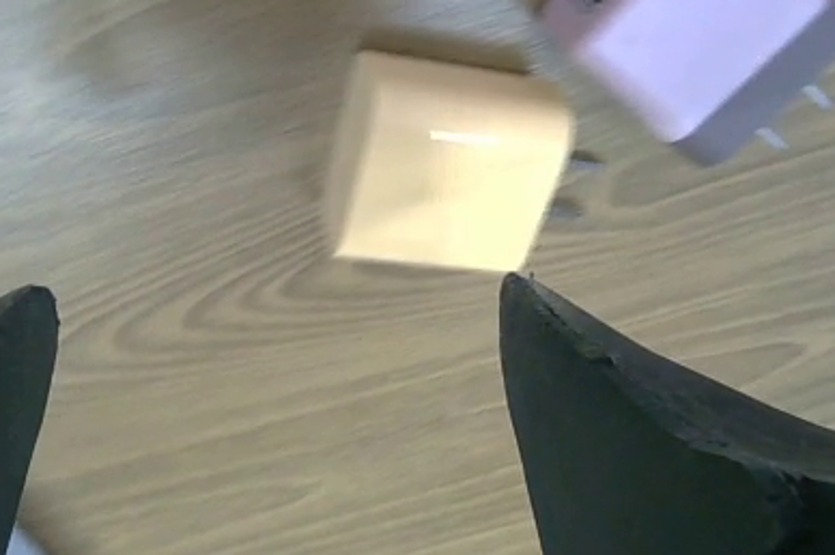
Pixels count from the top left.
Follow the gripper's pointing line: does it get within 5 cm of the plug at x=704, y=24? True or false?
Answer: False
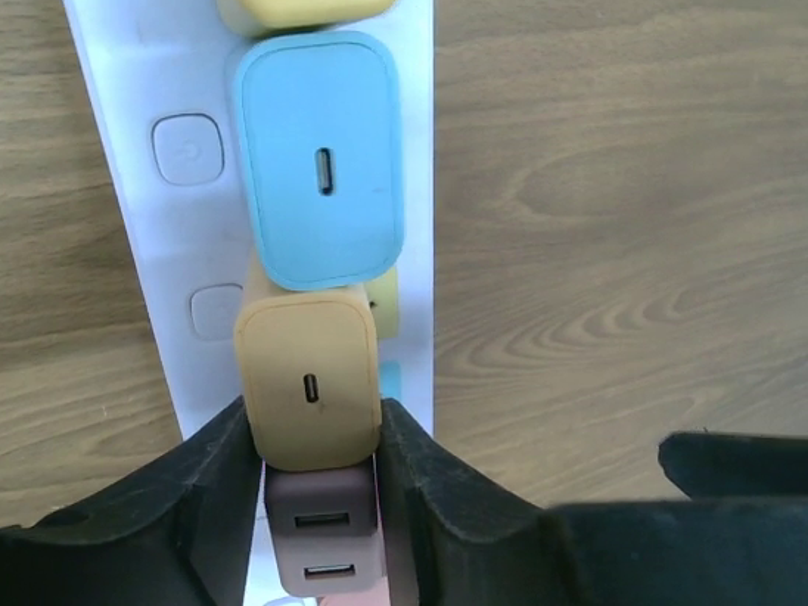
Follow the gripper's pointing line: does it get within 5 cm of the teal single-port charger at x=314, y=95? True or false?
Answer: False
